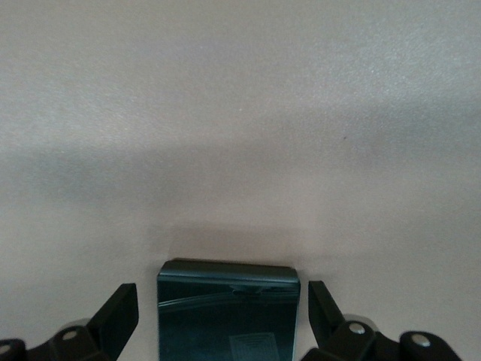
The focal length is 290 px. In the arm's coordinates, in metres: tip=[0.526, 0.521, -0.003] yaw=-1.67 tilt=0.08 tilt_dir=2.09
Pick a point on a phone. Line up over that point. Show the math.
Phone: at (228, 313)
Where the gripper would land: (223, 287)
Gap right in the picture ≈ 0.005 m
Gap up in the picture ≈ -0.002 m
Picture right, in the arm's axes = (cos(yaw), sin(yaw)) = (cos(-1.67), sin(-1.67)) = (-0.099, -0.995)
Picture up, in the arm's axes = (-sin(yaw), cos(yaw)) = (0.995, -0.099)
Move = gap right · picture right + gap up · picture up = 0.005 · (-0.099, -0.995) + (-0.002) · (0.995, -0.099) = (-0.002, -0.005) m
New position = tip + move = (0.526, 0.521) + (-0.002, -0.005) = (0.524, 0.516) m
Length of the move = √((-0.002)² + (-0.005)²) = 0.005 m
Lined up before the move (within 0.02 m)? 0.005 < 0.02, so yes
